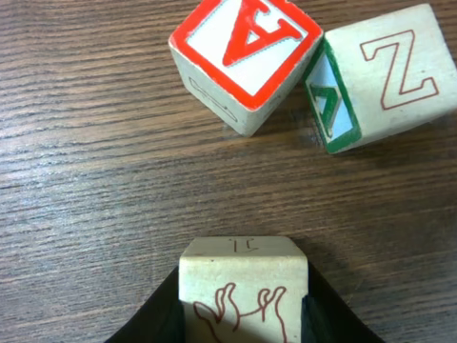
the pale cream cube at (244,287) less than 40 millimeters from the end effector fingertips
Yes

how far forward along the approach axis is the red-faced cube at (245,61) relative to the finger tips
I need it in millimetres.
12

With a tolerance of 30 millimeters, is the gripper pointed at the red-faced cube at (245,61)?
No

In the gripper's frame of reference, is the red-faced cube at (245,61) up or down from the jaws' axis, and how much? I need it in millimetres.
up: 63

